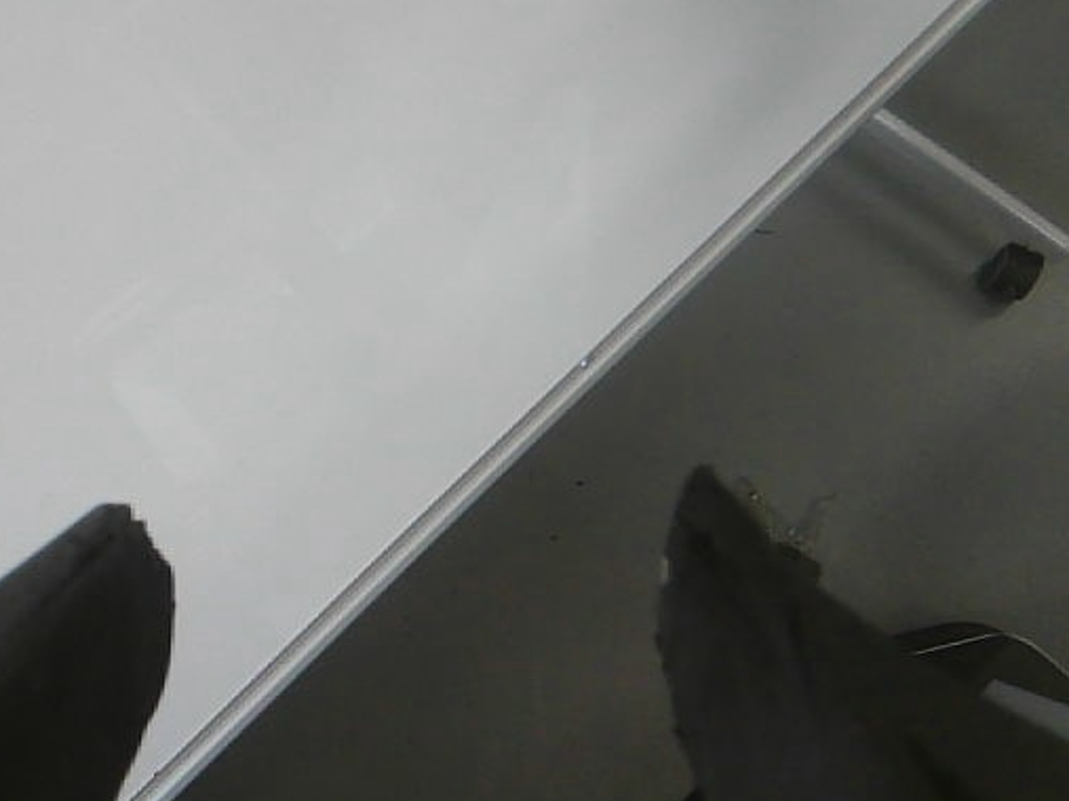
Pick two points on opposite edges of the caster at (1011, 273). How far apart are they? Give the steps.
True size ~ 5.8 cm
Edge pixels: (993, 255), (1030, 292)
Size in pixels = sqrt((1030 - 993)**2 + (292 - 255)**2) = 52 px
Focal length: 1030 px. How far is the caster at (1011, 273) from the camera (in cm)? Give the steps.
Distance from the camera = focal length * true size / size in pixels = 1030 * 5.8 / 52 = 114.9 cm
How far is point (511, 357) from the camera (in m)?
0.468
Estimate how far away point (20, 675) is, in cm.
8.3
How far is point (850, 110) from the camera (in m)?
0.522
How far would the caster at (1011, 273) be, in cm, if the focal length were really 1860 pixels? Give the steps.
Distance from the camera = focal length * true size / size in pixels = 1860 * 5.8 / 52 = 207.5 cm
